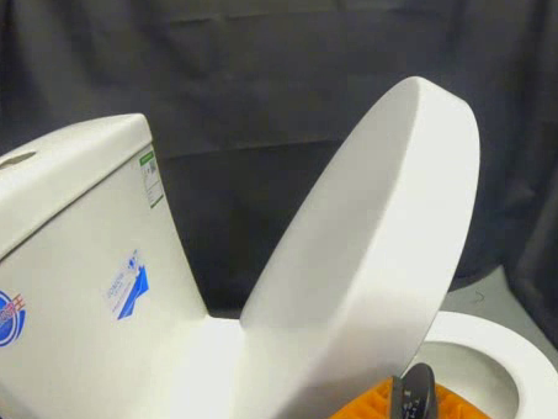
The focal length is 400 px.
Give me the depth of pixel 93,361.
(1) 11.0 centimeters (2) 7.1 centimeters (3) 26.4 centimeters (4) 17.0 centimeters
Answer: 3
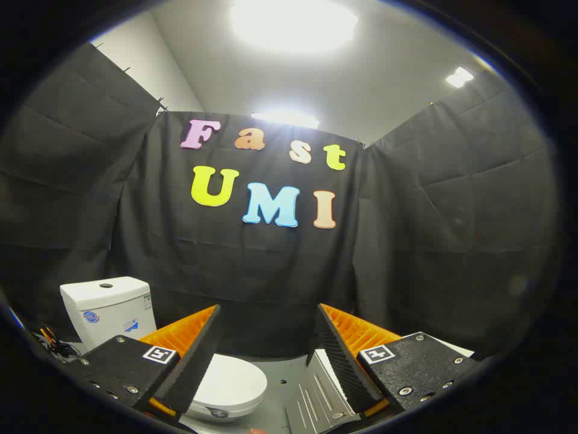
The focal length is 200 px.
Give me the depth of the grey floor at 281,369.
(1) 58.6 centimeters (2) 89.7 centimeters (3) 137.3 centimeters
Answer: 2
